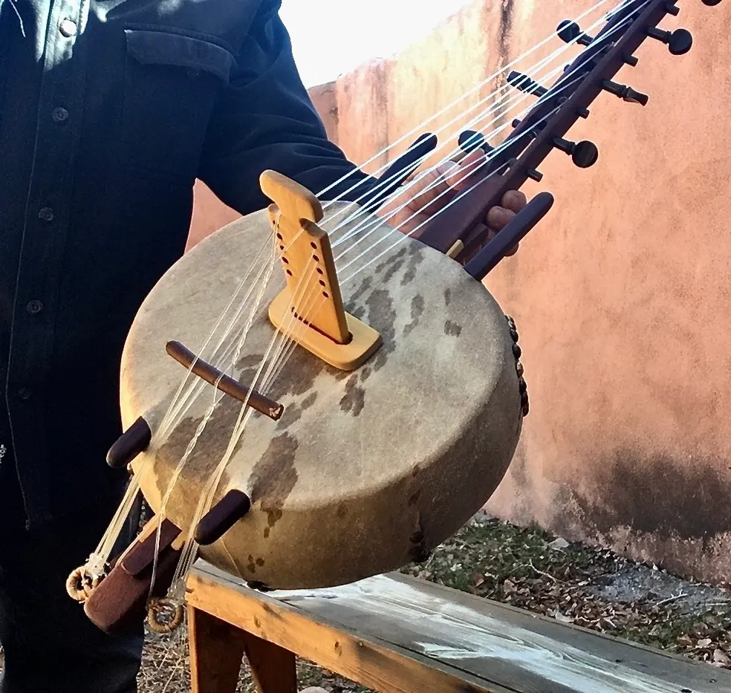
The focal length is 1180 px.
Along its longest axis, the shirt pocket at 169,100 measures 14.5 cm.
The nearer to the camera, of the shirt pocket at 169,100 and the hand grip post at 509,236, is the hand grip post.
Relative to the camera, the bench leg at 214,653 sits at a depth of 143.0 cm.
